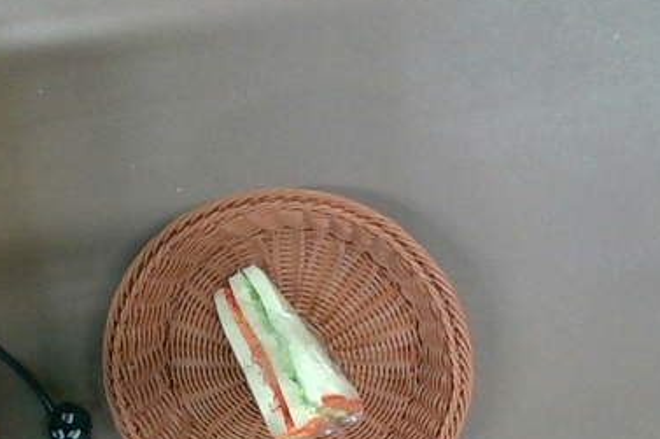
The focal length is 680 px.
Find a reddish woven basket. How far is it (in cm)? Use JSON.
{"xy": [354, 275], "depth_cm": 56.4}
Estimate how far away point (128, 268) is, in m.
0.584
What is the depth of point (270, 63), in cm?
54.5
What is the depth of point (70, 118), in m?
0.558
